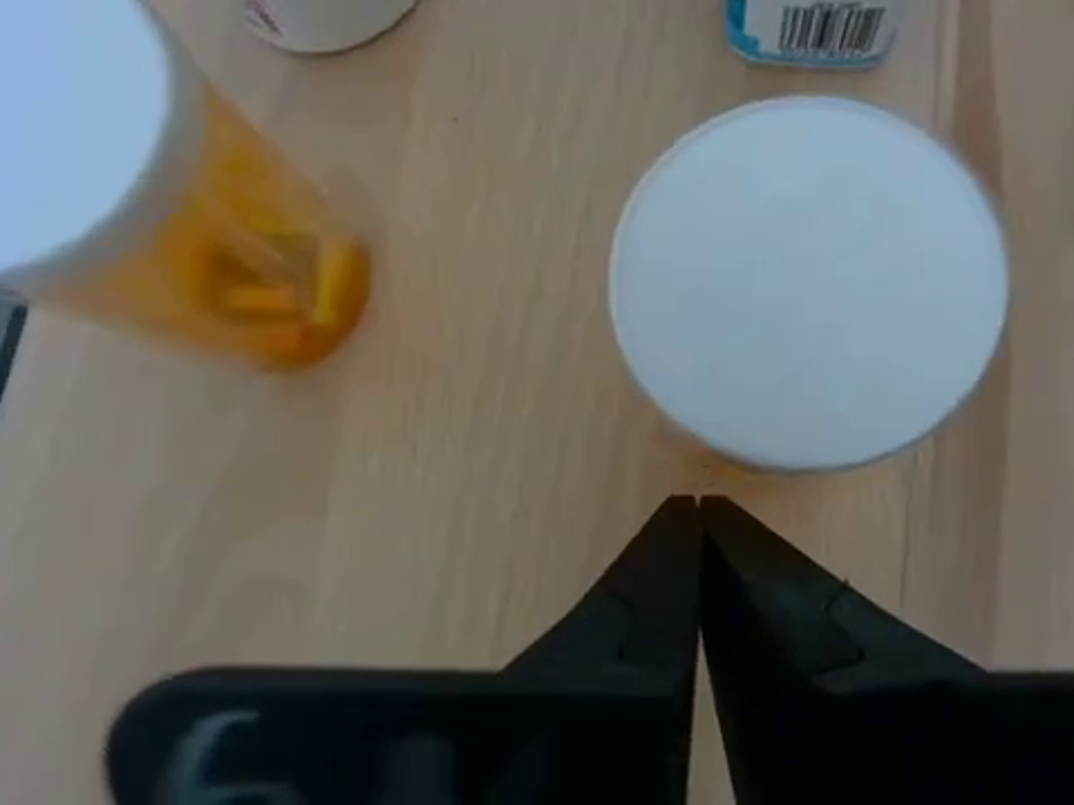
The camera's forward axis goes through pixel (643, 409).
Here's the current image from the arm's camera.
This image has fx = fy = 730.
Please provide the camera-relative position of the orange white-capped bottle as an (x, y, z) triple in cm, using the convention x forward, y left, z up.
9.0, 6.6, 2.6
